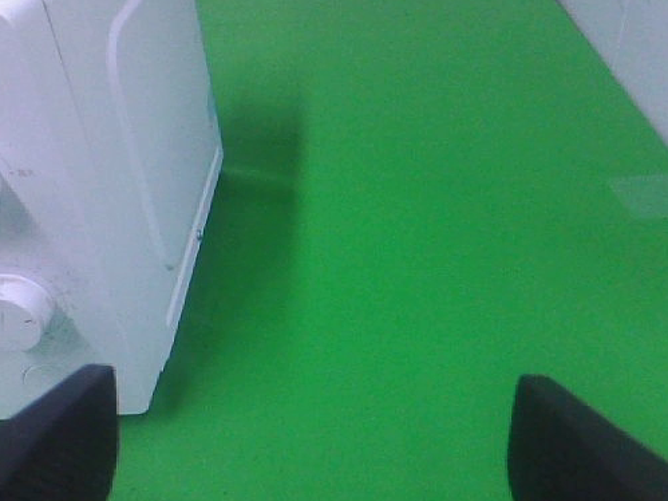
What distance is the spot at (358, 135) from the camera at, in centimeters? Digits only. 63.0
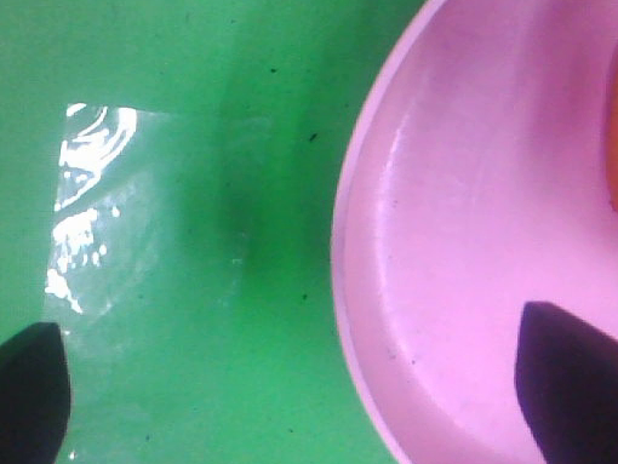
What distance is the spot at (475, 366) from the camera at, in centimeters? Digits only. 20.1
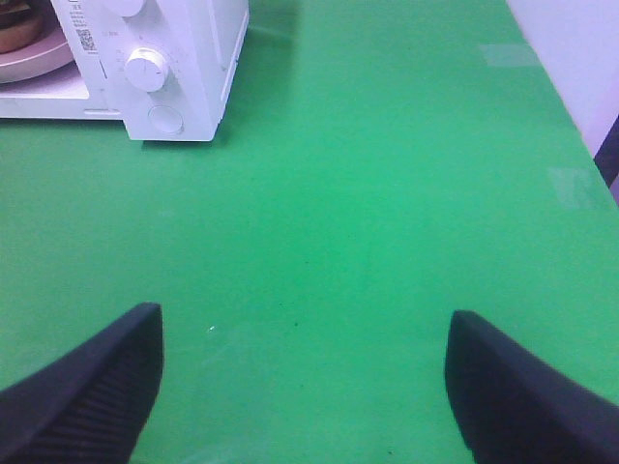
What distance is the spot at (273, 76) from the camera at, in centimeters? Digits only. 62.1
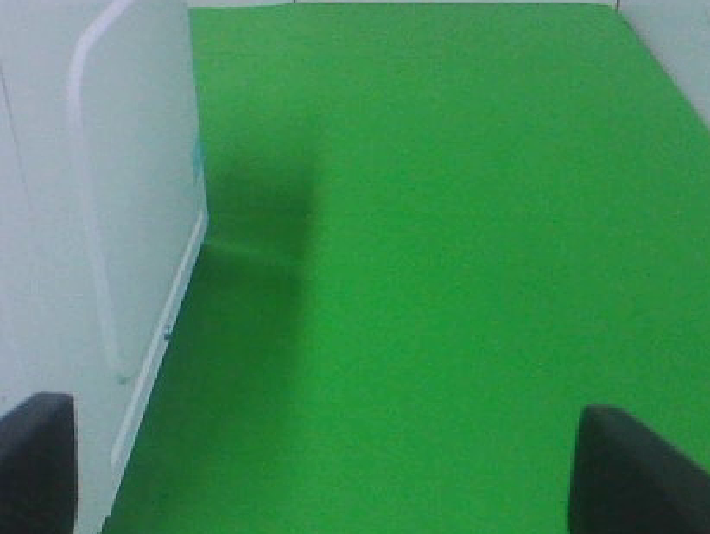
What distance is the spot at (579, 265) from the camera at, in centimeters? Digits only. 56.1
